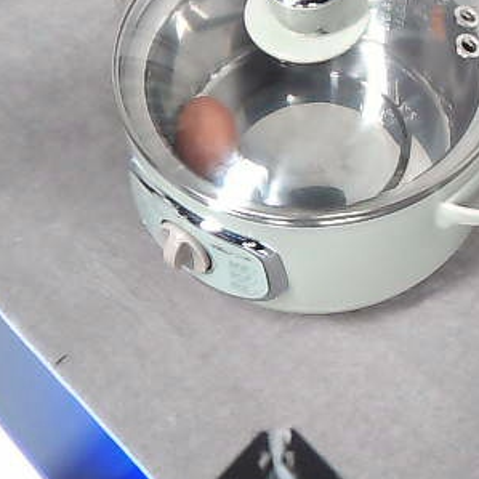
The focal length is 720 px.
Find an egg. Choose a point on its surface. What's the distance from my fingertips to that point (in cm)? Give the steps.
Where the fingertips would meet: pixel (278, 449), depth: about 13.4 cm
Egg: pixel (207, 128), depth: about 48.3 cm
Forward = object depth - fingertip depth = 48.3 - 13.4 = 34.9 cm
Right of the fingertips: about -4.8 cm
Down from the fingertips: about -14.7 cm
Straight-line distance = sqrt(forward^2 + right^2 + down^2) = sqrt(34.9^2 + (-4.8)^2 + (-14.7)^2) = 38.2 cm
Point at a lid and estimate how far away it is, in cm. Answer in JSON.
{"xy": [374, 63], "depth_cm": 49.4}
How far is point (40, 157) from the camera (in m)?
0.58
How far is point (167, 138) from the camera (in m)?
0.45
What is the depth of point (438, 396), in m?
0.48
